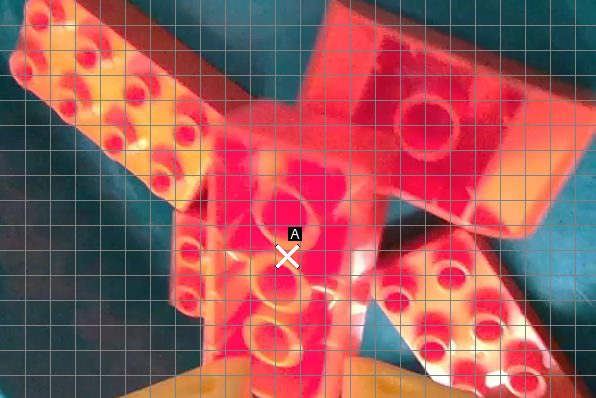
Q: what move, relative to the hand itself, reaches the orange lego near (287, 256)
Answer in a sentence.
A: It's 0.2 cm left, 1.5 cm up and 1.7 cm forward.
